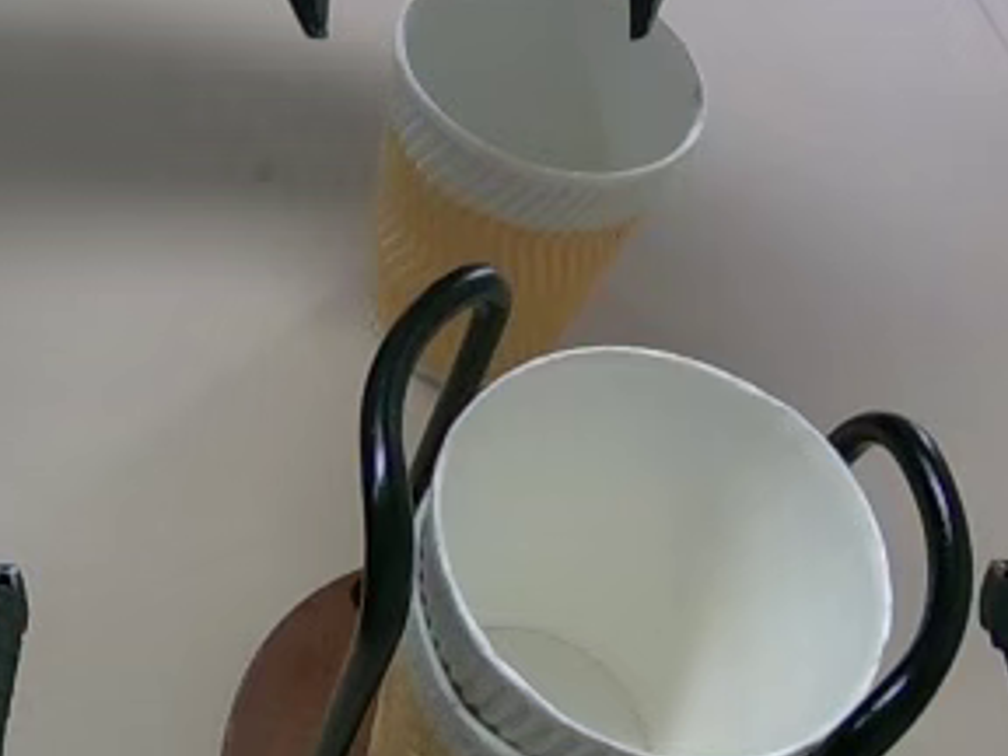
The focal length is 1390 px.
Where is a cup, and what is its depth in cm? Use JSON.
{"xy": [537, 127], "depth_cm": 33.9}
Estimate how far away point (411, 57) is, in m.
0.304
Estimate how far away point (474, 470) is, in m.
0.226
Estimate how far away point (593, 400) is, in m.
0.230
